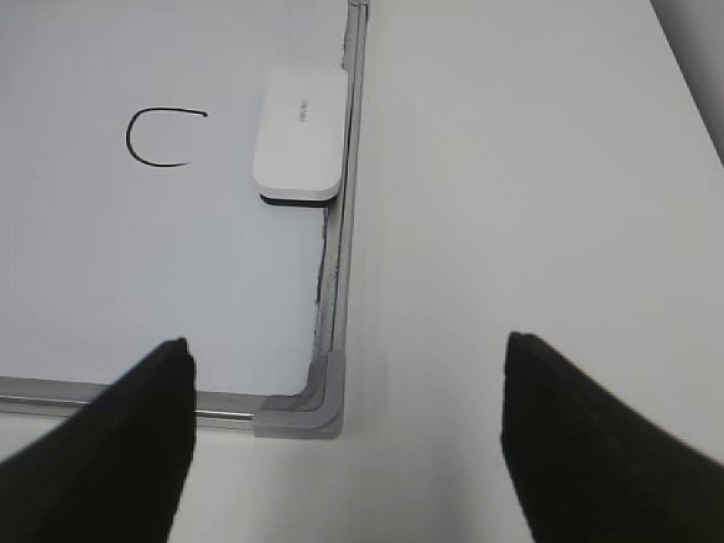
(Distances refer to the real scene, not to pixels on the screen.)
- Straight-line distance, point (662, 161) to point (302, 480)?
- I'd say 35.9 cm.
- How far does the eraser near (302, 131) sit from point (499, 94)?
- I'd say 18.4 cm.
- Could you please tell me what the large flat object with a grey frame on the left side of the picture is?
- A whiteboard
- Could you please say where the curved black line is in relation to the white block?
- The curved black line is to the left of the white block.
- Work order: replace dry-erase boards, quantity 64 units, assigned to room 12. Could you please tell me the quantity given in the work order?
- 64 units
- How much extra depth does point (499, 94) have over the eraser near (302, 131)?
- by 8.0 cm
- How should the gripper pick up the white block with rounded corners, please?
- Grip it gently by its sides
